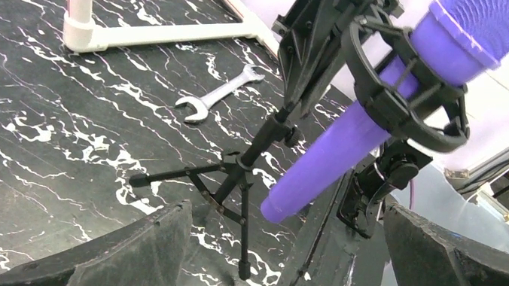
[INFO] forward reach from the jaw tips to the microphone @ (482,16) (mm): 73
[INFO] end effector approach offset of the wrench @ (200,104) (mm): 311
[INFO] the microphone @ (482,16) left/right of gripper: right
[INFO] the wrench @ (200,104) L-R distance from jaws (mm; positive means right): -137
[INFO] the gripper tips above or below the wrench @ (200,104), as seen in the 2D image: below
